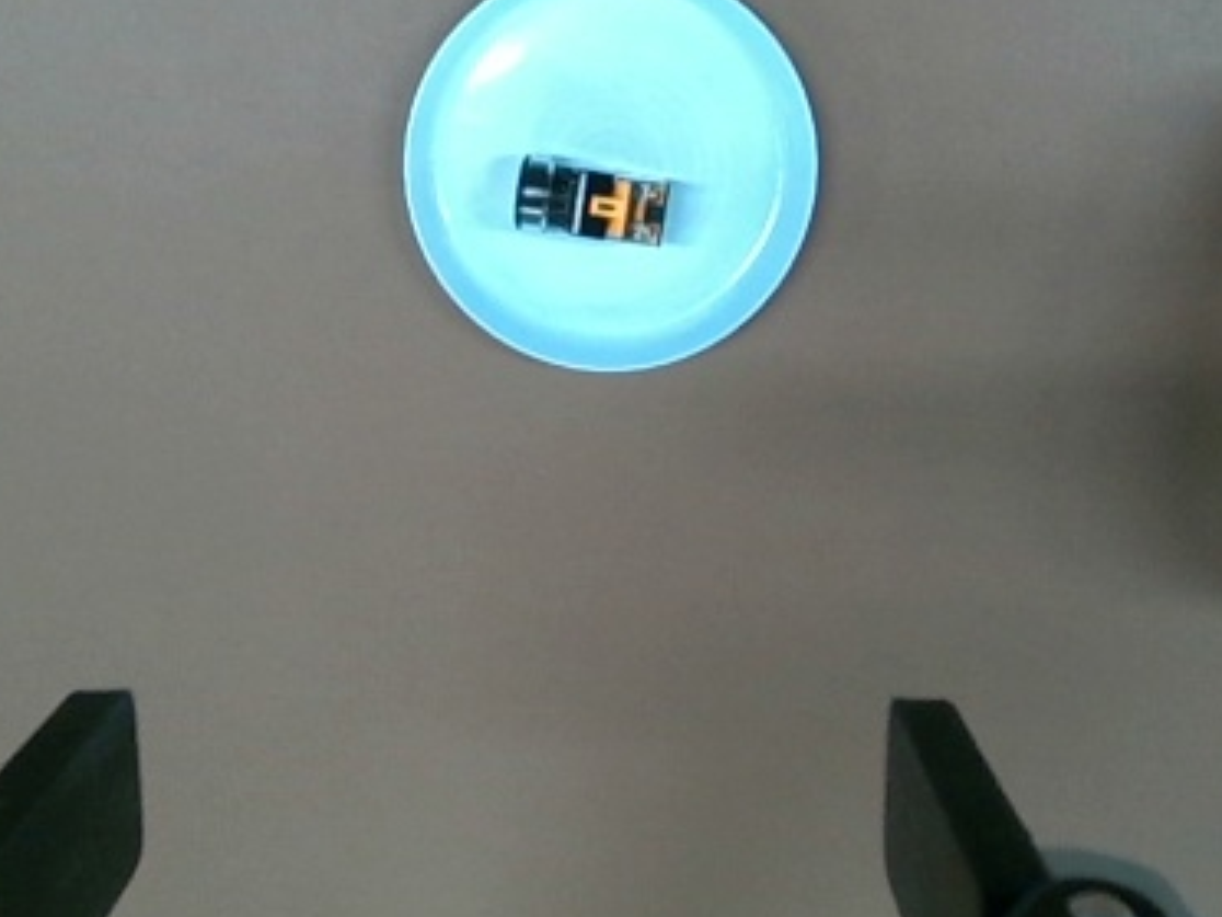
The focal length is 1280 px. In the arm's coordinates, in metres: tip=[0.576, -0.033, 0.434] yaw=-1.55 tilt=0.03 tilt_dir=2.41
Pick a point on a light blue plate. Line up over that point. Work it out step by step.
Light blue plate: at (629, 67)
Where the gripper would land: (591, 316)
Error right in the picture ≈ 0.019 m
Error up in the picture ≈ 0.115 m
Picture right, in the arm's axes = (cos(yaw), sin(yaw)) = (cos(-1.55), sin(-1.55)) = (0.021, -1.000)
Picture up, in the arm's axes = (-sin(yaw), cos(yaw)) = (1.000, 0.021)
Move = error right · picture right + error up · picture up = 0.019 · (0.021, -1.000) + 0.115 · (1.000, 0.021) = (0.115, -0.017) m
Target = tip + move = (0.576, -0.033) + (0.115, -0.017) = (0.691, -0.050) m
Length of the move = √(0.115² + (-0.017)²) = 0.116 m
Lined up before the move (within 0.02 m)? 0.116 ≥ 0.02, so no
